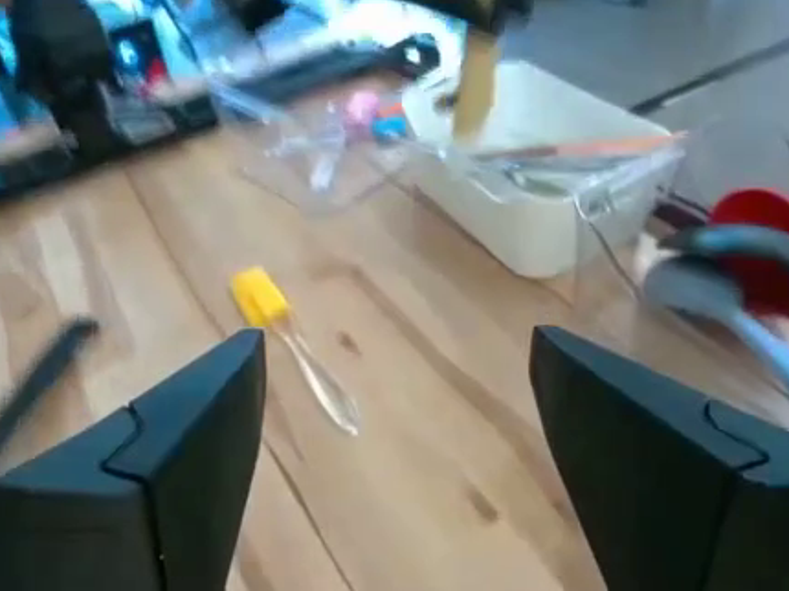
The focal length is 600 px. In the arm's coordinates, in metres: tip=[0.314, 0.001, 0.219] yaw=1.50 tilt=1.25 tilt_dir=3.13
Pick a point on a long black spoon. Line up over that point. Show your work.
Long black spoon: pixel (722, 241)
Going straight down, the gripper lands: below the image
Error right in the image ~ 0.187 m
Error up in the image ~ 0.213 m
Image right, in the arm's axes = (cos(yaw), sin(yaw)) = (cos(1.50), sin(1.50)) = (0.071, 0.997)
Image up, in the arm's axes = (-sin(yaw), cos(yaw)) = (-0.997, 0.071)
Move = error right * image right + error up * image up = 0.187 * (0.071, 0.997) + 0.213 * (-0.997, 0.071) = (-0.199, 0.202) m
Goal = tip + move = (0.314, 0.001) + (-0.199, 0.202) = (0.115, 0.203) m
Distance to move = sqrt((-0.199)**2 + 0.202**2) = 0.284 m
Lined up to begin with (within 0.02 m)? 0.284 >= 0.02, so no
